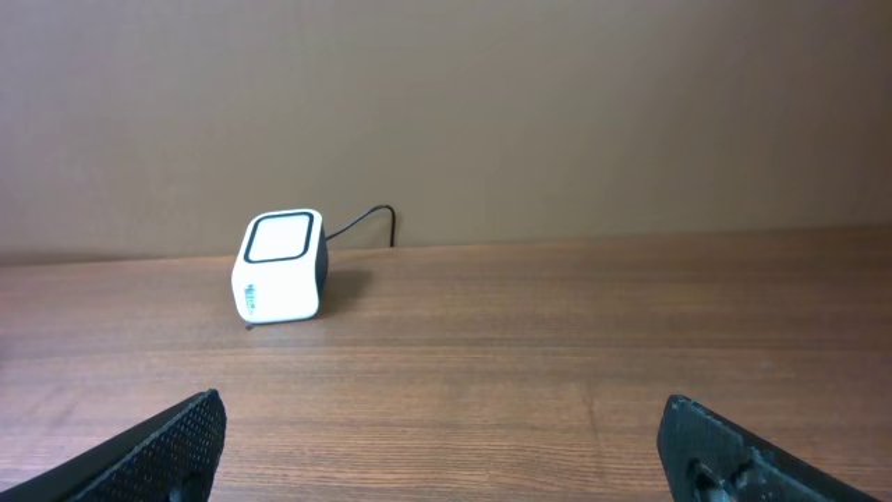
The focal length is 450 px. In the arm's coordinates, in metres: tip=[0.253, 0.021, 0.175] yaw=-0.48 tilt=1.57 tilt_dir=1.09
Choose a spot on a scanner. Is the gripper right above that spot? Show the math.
Scanner: at (283, 268)
Going straight down, the gripper lands: below the picture
Error right in the picture: about -0.180 m
Error up in the picture: about 0.348 m
Picture right, in the arm's axes = (cos(yaw), sin(yaw)) = (cos(-0.48), sin(-0.48)) = (0.887, -0.462)
Picture up, in the arm's axes = (-sin(yaw), cos(yaw)) = (0.462, 0.887)
Move = error right * picture right + error up * picture up = -0.180 * (0.887, -0.462) + 0.348 * (0.462, 0.887) = (0.001, 0.392) m
Target = tip + move = (0.253, 0.021) + (0.001, 0.392) = (0.254, 0.413) m
Distance to move = sqrt(0.001^2 + 0.392^2) = 0.392 m
Lined up (within 0.02 m)? 0.392 >= 0.02, so no
